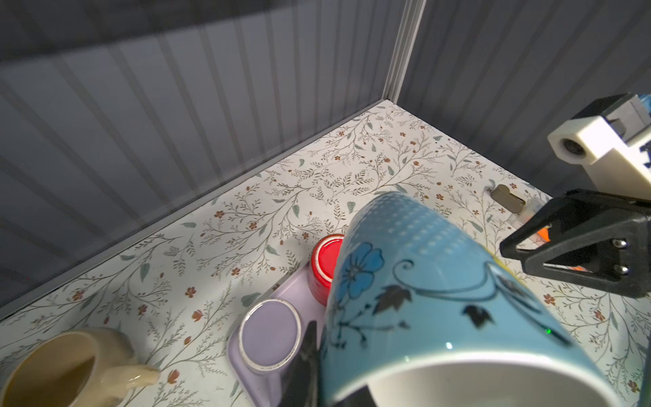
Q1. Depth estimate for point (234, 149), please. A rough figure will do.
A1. approximately 50 cm

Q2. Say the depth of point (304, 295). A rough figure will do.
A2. approximately 38 cm

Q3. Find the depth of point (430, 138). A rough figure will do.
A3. approximately 64 cm

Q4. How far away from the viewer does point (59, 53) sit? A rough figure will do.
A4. approximately 26 cm

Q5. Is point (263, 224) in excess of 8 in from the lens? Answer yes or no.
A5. yes

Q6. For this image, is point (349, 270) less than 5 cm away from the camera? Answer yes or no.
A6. no

